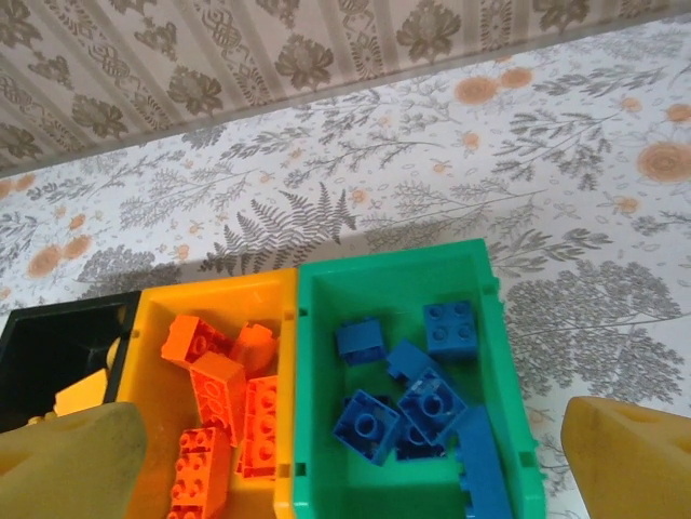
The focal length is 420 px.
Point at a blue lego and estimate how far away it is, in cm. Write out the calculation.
Pixel: (368, 426)
Opposite edges: (344, 412), (395, 444)
Size in the image = √((395 − 344)² + (444 − 412)²) = 60 px
Actual size ≈ 3.6 cm
Depth = focal length × actual size / size in the image = 420 × 3.6 / 60 = 25.2 cm
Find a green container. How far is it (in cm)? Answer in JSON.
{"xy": [390, 287], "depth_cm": 28.6}
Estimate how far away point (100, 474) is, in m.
0.079
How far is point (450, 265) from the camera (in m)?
0.263
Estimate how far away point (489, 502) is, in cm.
22.6
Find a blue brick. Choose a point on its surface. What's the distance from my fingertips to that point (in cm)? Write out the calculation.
Where the fingertips would meet: at (354, 420), depth ≈ 9.3 cm
Blue brick: at (430, 402), depth ≈ 24.9 cm
Ahead = object depth − fingertip depth = 24.9 − 9.3 = 15.6 cm
Right of the fingertips ≈ 4.7 cm
Down from the fingertips ≈ 4.9 cm
Straight-line distance = √(ahead² + right² + down²) = √(15.6² + 4.7² + 4.9²) = 17.0 cm
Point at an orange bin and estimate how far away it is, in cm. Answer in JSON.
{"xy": [157, 384], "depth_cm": 28.9}
